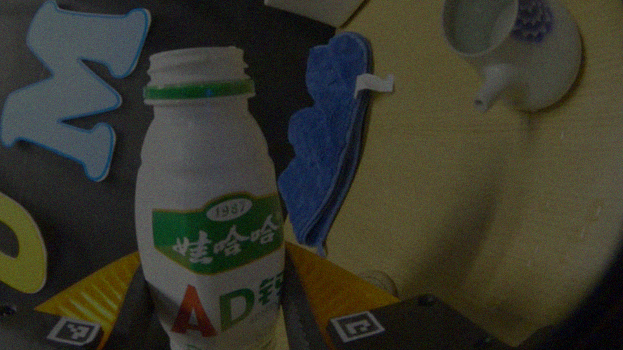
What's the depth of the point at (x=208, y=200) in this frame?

Roughly 8.3 centimeters.

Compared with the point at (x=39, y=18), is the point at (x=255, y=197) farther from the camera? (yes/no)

No.

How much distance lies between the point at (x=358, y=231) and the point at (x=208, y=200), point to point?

Roughly 29.7 centimeters.

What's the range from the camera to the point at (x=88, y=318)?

Roughly 6.5 centimeters.

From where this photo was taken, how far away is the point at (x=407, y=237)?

Roughly 27.3 centimeters.

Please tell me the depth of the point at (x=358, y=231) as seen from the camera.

Roughly 35.6 centimeters.

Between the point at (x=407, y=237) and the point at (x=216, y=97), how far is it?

Roughly 24.9 centimeters.

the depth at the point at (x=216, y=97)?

Roughly 8.2 centimeters.

